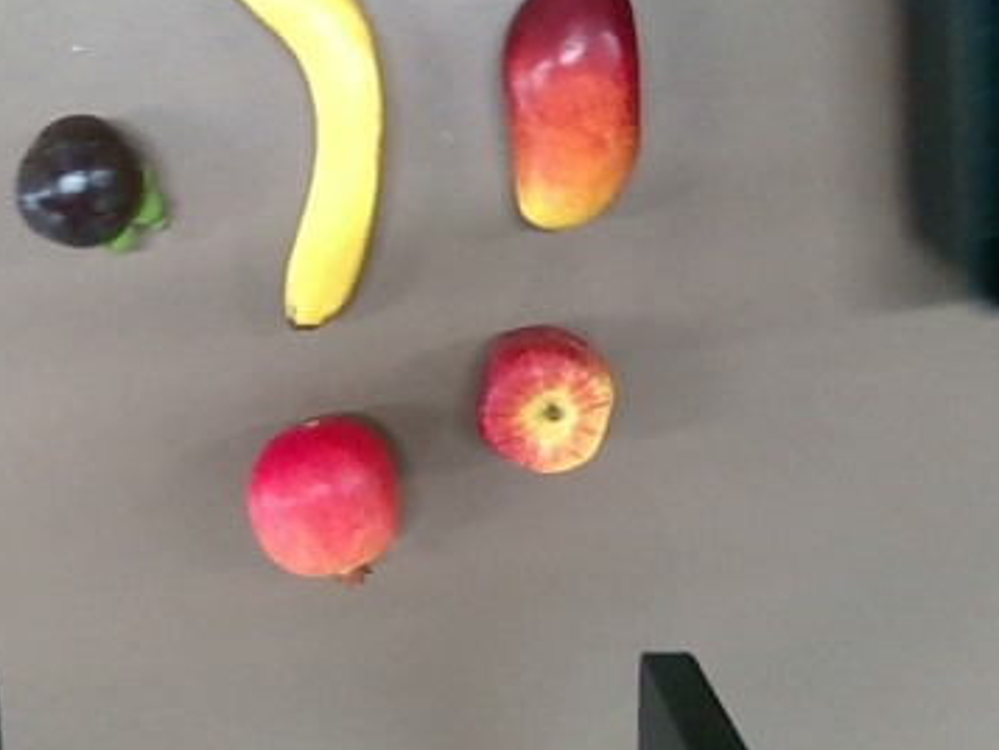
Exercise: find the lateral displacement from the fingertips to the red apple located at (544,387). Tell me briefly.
7.9 centimetres right, roughly.
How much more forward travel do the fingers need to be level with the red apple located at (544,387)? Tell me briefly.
About 34.2 centimetres, forward only.
